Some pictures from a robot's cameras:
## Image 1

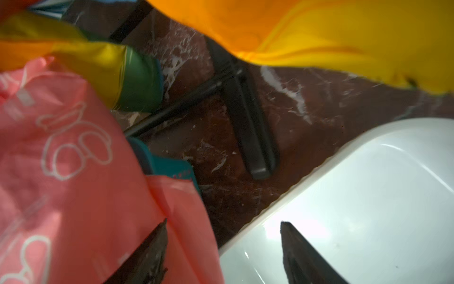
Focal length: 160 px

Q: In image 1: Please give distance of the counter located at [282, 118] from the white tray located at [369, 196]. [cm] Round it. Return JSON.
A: {"value_cm": 11}
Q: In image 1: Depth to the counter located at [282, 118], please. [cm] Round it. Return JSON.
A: {"value_cm": 19}
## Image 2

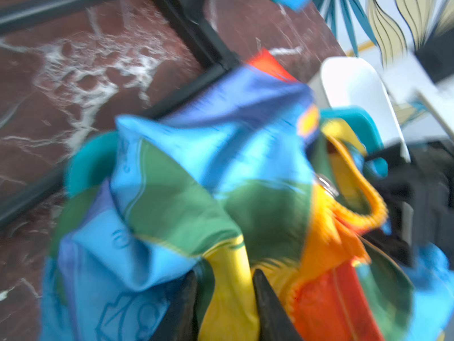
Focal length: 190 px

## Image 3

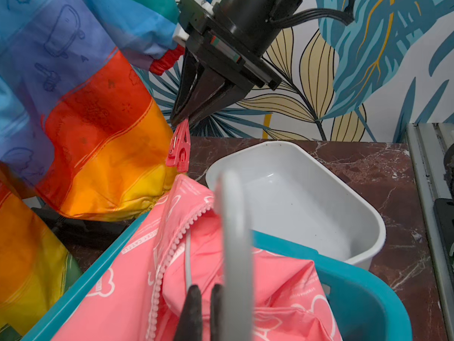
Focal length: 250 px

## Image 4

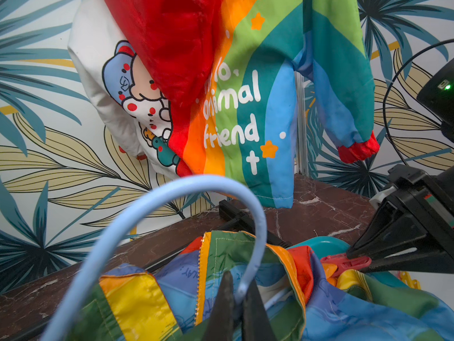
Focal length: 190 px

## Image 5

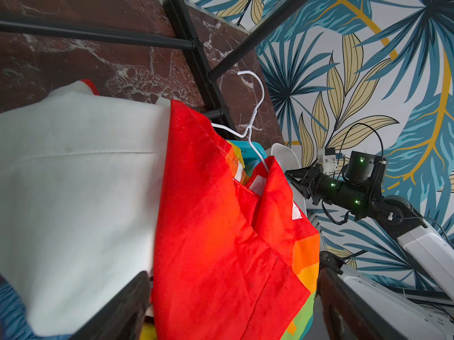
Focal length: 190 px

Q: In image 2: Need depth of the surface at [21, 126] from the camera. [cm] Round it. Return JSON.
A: {"value_cm": 21}
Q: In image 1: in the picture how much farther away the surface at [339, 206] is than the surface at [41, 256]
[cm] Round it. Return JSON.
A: {"value_cm": 10}
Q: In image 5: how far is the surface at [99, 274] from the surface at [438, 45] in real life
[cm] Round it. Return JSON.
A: {"value_cm": 81}
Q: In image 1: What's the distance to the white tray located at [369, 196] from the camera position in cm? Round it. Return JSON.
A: {"value_cm": 16}
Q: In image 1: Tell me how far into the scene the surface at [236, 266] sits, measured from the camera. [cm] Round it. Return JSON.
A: {"value_cm": 21}
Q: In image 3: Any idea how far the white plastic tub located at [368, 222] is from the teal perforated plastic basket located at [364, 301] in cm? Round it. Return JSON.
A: {"value_cm": 13}
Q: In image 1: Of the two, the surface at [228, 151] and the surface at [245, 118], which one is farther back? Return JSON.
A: {"value": "surface at [228, 151]"}
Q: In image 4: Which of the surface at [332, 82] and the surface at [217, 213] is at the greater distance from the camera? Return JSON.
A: {"value": "surface at [217, 213]"}
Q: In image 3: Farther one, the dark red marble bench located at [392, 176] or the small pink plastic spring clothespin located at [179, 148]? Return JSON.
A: {"value": "dark red marble bench"}
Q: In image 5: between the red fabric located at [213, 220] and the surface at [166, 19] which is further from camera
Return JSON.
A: {"value": "surface at [166, 19]"}
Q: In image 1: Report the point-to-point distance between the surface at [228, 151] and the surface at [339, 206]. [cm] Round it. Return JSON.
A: {"value_cm": 14}
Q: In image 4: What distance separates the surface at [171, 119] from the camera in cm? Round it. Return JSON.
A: {"value_cm": 34}
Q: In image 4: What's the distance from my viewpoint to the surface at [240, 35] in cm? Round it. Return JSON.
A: {"value_cm": 22}
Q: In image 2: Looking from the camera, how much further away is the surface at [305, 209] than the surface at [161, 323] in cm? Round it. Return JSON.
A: {"value_cm": 5}
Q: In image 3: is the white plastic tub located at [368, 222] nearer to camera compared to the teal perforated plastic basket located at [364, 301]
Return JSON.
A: {"value": false}
